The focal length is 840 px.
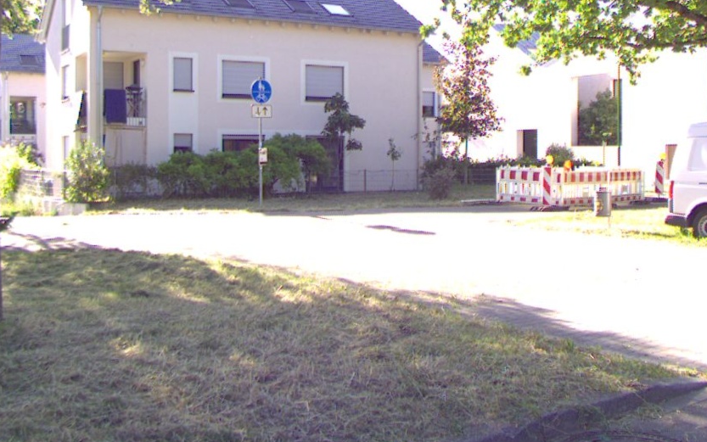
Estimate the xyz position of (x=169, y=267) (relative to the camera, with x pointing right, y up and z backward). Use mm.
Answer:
(-2124, -512, -9723)

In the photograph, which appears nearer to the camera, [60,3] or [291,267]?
[291,267]

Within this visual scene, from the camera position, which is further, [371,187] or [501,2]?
[371,187]

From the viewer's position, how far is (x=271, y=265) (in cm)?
1097

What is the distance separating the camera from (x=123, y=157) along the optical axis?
31280mm

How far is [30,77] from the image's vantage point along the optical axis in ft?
177

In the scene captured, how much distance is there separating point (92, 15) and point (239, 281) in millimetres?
24197

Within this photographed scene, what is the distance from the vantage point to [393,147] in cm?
3459

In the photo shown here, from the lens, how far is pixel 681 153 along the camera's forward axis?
15122mm

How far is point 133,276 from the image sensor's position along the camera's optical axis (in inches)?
349

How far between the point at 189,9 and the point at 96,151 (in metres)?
6.25

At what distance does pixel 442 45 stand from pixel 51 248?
3221cm

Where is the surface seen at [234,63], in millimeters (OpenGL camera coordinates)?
(-4744, 6081, -33235)

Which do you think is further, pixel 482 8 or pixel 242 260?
pixel 482 8

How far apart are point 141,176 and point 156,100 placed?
369 cm

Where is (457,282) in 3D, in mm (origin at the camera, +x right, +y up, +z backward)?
(1201, -681, -9897)

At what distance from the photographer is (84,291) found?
7772 millimetres

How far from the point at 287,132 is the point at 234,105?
110 inches

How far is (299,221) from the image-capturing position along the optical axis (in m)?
17.4

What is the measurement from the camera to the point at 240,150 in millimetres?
31155

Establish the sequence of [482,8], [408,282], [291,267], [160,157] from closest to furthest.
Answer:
[408,282] < [291,267] < [482,8] < [160,157]

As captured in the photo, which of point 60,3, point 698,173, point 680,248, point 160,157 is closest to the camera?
point 680,248

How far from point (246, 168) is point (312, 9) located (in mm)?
8721
